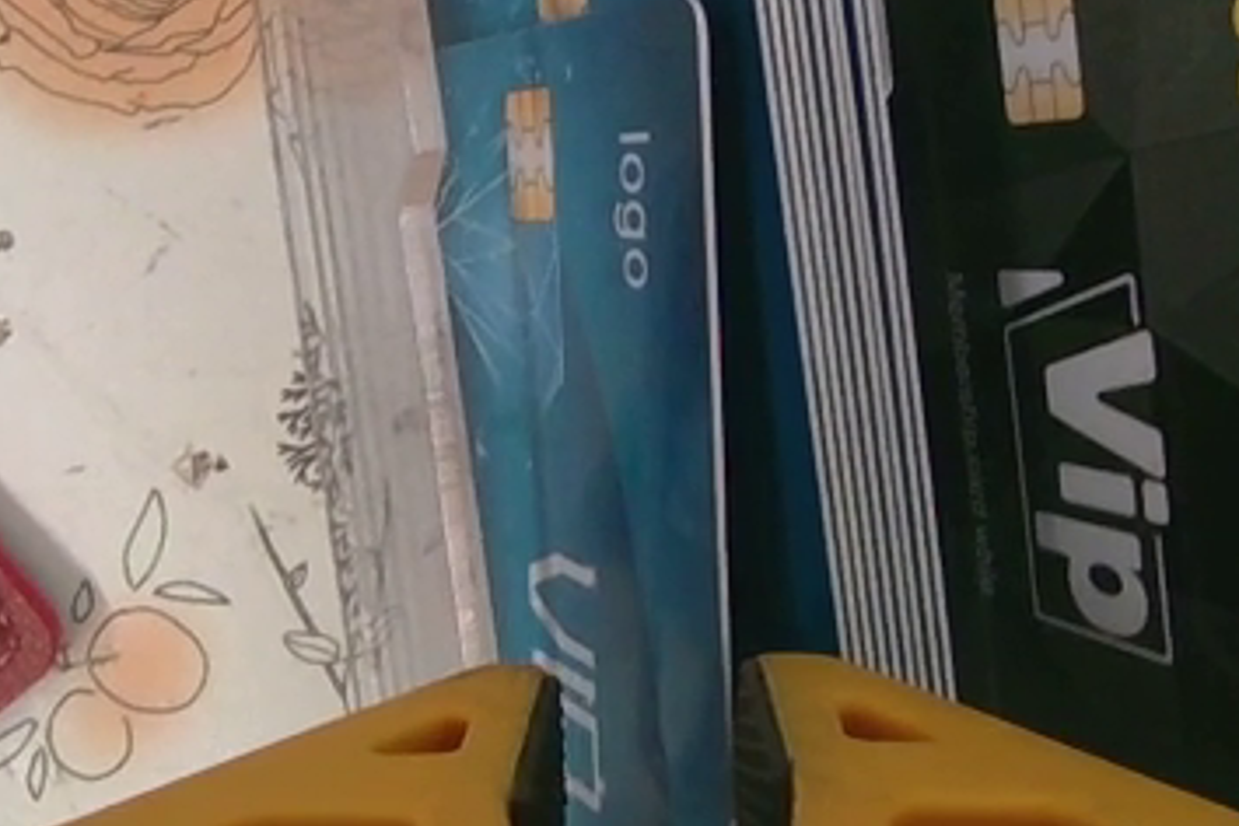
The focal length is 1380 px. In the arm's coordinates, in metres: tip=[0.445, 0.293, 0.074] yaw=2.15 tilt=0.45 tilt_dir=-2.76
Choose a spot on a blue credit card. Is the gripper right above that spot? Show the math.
Blue credit card: at (575, 117)
Going straight down, the gripper lands at: (645, 702)
Gap right in the image ≈ -0.005 m
Gap up in the image ≈ 0.042 m
Image right, in the arm's axes = (cos(yaw), sin(yaw)) = (cos(2.15), sin(2.15)) = (-0.547, 0.837)
Image up, in the arm's axes = (-sin(yaw), cos(yaw)) = (-0.837, -0.547)
Move = gap right × image right + gap up × image up = -0.005 × (-0.547, 0.837) + 0.042 × (-0.837, -0.547) = (-0.032, -0.027) m
New position = tip + move = (0.445, 0.293) + (-0.032, -0.027) = (0.413, 0.266) m
Length of the move = √((-0.032)² + (-0.027)²) = 0.042 m
Lined up (within 0.02 m)? 0.042 ≥ 0.02, so no
